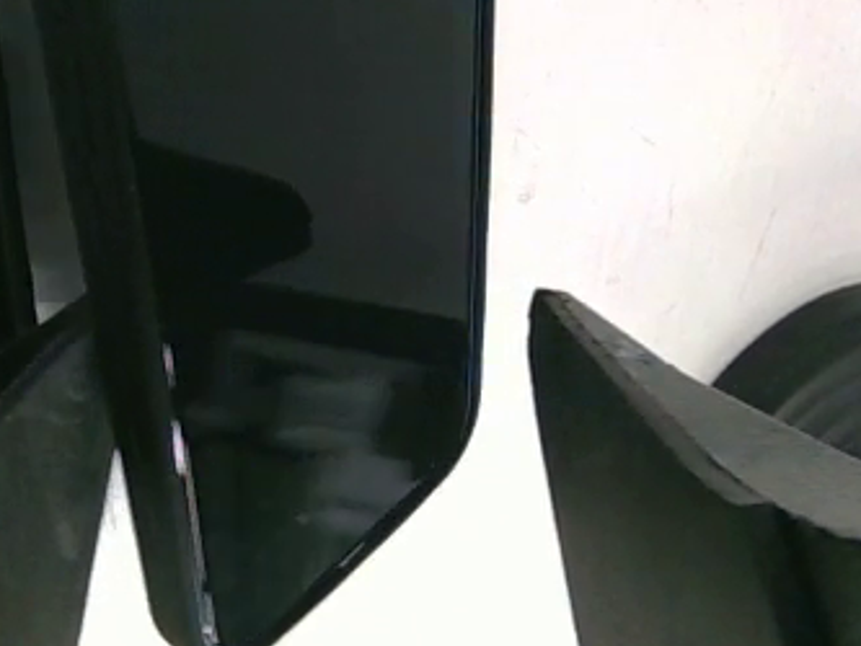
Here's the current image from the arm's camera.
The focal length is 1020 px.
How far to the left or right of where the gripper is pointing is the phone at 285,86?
6 millimeters to the left
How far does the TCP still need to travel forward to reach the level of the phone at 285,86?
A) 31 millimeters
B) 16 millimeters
B
